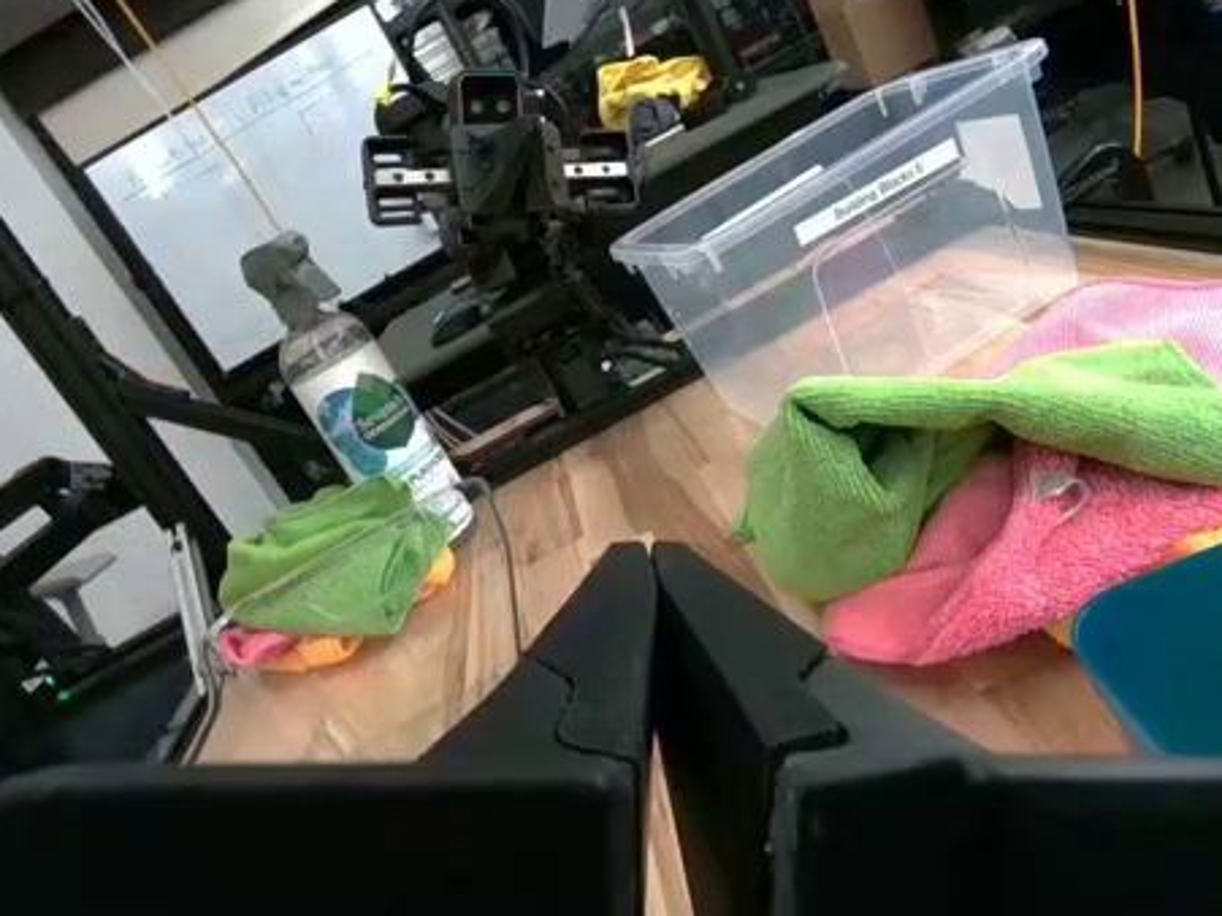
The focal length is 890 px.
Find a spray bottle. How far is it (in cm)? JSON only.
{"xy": [337, 372], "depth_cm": 64.7}
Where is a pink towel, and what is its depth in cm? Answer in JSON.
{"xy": [1055, 524], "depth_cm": 30.5}
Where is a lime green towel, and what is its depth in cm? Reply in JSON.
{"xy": [868, 445], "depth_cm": 34.7}
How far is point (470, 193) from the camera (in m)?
0.568
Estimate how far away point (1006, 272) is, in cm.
54.8
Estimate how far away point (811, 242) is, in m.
0.498
